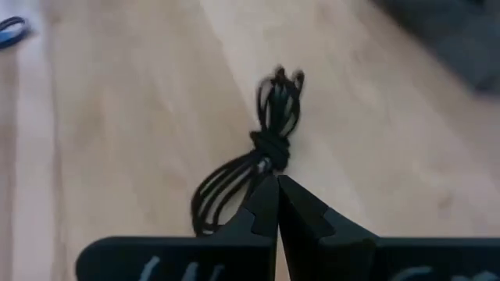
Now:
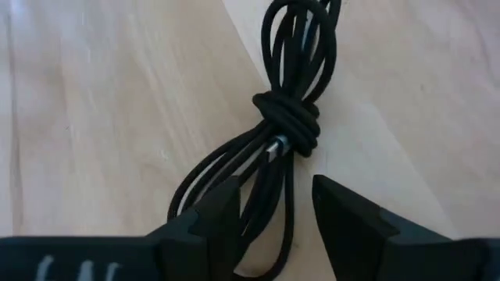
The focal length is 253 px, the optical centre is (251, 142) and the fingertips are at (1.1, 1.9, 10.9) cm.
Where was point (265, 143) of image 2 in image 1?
[255, 162]
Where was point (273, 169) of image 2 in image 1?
[260, 178]
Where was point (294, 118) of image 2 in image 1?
[275, 147]
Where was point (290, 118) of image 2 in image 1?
[272, 147]
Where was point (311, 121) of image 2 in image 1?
[285, 149]
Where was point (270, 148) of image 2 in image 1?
[260, 164]
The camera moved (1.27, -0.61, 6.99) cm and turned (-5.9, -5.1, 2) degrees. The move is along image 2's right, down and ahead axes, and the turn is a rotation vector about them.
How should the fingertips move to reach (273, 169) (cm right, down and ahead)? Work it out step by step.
Match in image 1: (260, 178)
Lens distortion: small
With the camera's turn undone = (260, 178) rotated by (5.9, 5.1, -2) degrees = (283, 151)
Parallax in y = 151 - 169 = -18 px
Pixels from centre = 151 - 142 = 9 px
Depth = (focal length × move down - pixels from centre × move ahead) / parallax = (253 × (-0.61) - 9 × 6.99) / (-18) = (-154.33 - 62.91) / (-18) = -217.24 / (-18) = 12.1 cm
Right of the camera = (x - centre x) × depth / focal length = (273 - 251) × 12.1 / 253 = 1.1 cm
Down from the camera = (y - centre y) × depth / focal length = (169 - 142) × 12.1 / 253 = 1.3 cm
Offset = (right, down, depth) - fingertips = (1.1, 1.3, 12.1) - (1.1, 1.9, 10.9) = (0.0, -0.6, 1.2) cm
Between the fingers? maybe
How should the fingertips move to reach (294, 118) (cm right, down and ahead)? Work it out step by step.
Match in image 1: (275, 147)
Lens distortion: small
With the camera's turn undone = (275, 147) rotated by (5.9, 5.1, -2) degrees = (298, 120)
Parallax in x = 298 - 294 = 4 px, too small to triangulate
Depth by eye ≈ 11.2 cm
Right of the camera = (x - centre x) × depth / focal length = (294 - 251) × 11.2 / 253 = 1.9 cm
Down from the camera = (y - centre y) × depth / focal length = (118 - 142) × 11.2 / 253 = -1.1 cm
Offset = (right, down, depth) - fingertips = (1.9, -1.1, 11.2) - (1.1, 1.9, 10.9) = (0.8, -3.0, 0.3) cm
Between the fingers? no
